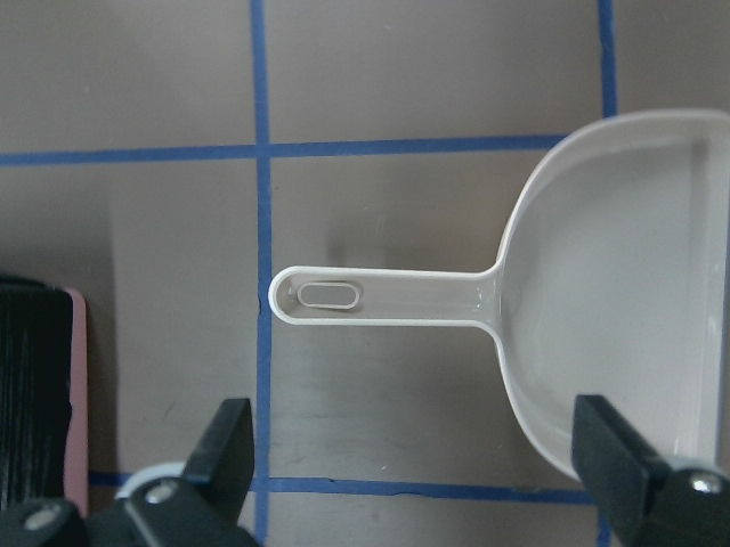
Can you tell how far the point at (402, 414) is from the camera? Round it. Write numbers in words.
thirty-seven centimetres

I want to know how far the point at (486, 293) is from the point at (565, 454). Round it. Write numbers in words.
twelve centimetres

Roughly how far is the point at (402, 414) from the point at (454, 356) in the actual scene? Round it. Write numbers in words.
five centimetres

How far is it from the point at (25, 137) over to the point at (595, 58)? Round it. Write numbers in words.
forty-one centimetres

